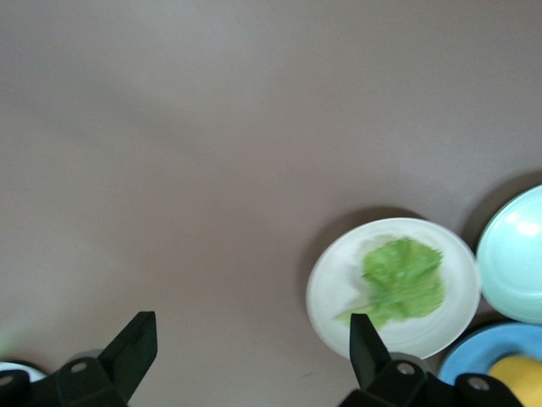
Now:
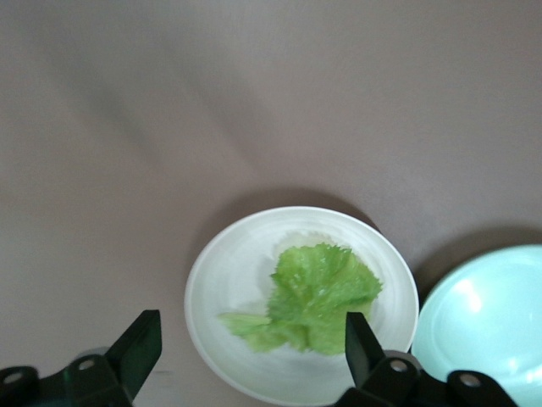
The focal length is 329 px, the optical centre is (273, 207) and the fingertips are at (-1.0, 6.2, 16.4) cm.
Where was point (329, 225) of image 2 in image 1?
[388, 227]
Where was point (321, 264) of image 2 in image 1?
[393, 256]
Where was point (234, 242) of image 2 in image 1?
[327, 264]
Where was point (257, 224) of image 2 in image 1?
[339, 246]
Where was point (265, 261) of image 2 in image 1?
[353, 268]
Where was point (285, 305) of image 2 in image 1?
[379, 293]
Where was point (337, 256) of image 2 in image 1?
[401, 246]
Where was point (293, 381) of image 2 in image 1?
[406, 344]
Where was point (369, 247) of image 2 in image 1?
[421, 231]
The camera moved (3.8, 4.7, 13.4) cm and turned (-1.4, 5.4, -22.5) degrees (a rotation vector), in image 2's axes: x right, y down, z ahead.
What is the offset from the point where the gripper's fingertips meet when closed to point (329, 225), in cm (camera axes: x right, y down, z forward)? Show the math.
Match in image 1: (388, 227)
Lens distortion: small
Without the rotation = (388, 227) rotated by (1.4, -5.4, 22.5) degrees = (340, 254)
Disparity in y = 254 − 225 = 29 px
Pixels from centre = 254 − 207 = 47 px
Depth = (focal length × move down − pixels from centre × move ahead) ÷ disparity = (329 × 4.7 − 47 × 13.4) ÷ 29 = (1546.3 − 629.8) ÷ 29 = 916.5 ÷ 29 = 31.6 cm
Right of the camera = (x − centre x) × depth ÷ focal length = (329 − 273) × 31.6 ÷ 329 = 5.4 cm
Down from the camera = (y − centre y) × depth ÷ focal length = (225 − 207) × 31.6 ÷ 329 = 1.7 cm
Offset = (right, down, depth) − fingertips = (5.4, 1.7, 31.6) − (-1.0, 6.2, 16.4) = (6.4, -4.5, 15.2) cm
Would closing now pinch that exact spot? no
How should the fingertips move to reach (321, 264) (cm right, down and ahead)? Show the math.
Match in image 1: (393, 256)
Lens distortion: small
Without the rotation = (393, 256) rotated by (1.4, -5.4, 22.5) degrees = (334, 282)
Disparity in y = 282 − 264 = 18 px
Pixels from centre = 282 − 207 = 75 px
Depth = (focal length × move down − pixels from centre × move ahead) ÷ disparity = (329 × 4.7 − 75 × 13.4) ÷ 18 = (1546.3 − 1005) ÷ 18 = 541.3 ÷ 18 = 30.1 cm
Right of the camera = (x − centre x) × depth ÷ focal length = (321 − 273) × 30.1 ÷ 329 = 4.4 cm
Down from the camera = (y − centre y) × depth ÷ focal length = (264 − 207) × 30.1 ÷ 329 = 5.2 cm
Offset = (right, down, depth) − fingertips = (4.4, 5.2, 30.1) − (-1.0, 6.2, 16.4) = (5.4, -1.0, 13.7) cm
Would closing now pinch that exact spot? no
